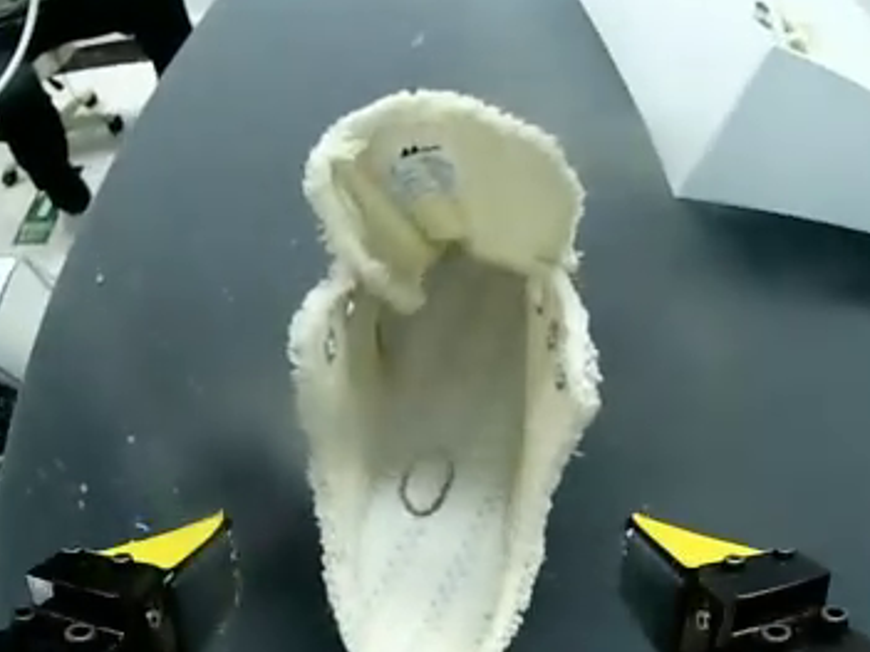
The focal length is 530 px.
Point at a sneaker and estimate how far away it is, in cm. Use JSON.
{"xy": [444, 400], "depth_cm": 24.3}
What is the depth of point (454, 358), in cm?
25.4
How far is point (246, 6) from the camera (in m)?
0.398
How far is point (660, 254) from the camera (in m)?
0.308
